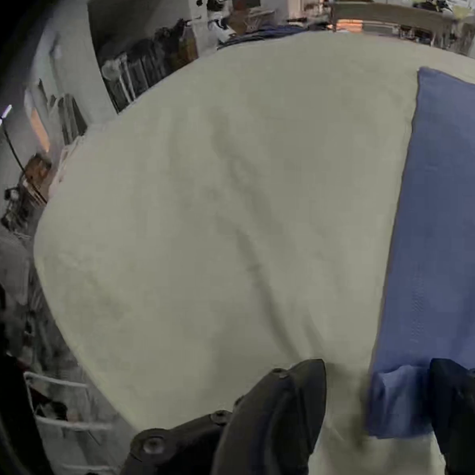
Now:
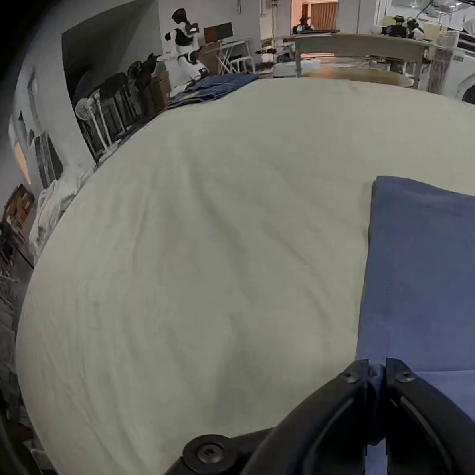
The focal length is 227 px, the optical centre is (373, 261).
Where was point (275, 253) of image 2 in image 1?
[361, 81]
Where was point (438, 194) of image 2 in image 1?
[461, 82]
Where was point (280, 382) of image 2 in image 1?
[370, 112]
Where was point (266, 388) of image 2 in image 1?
[359, 114]
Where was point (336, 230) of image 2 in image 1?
[398, 80]
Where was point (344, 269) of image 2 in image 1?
[406, 89]
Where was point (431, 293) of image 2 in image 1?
[459, 106]
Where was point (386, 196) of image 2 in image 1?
[427, 75]
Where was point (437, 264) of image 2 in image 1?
[462, 100]
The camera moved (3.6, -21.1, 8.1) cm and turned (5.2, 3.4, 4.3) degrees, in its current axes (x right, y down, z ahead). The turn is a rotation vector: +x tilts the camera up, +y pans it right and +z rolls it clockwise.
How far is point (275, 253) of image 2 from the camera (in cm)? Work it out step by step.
Same point in image 1: (361, 81)
Lens distortion: too large to triangulate
Estimated depth ≈ 18.3 cm
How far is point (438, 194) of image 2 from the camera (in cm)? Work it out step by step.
Same point in image 1: (461, 82)
Lens distortion: too large to triangulate
Estimated depth ≈ 24.4 cm
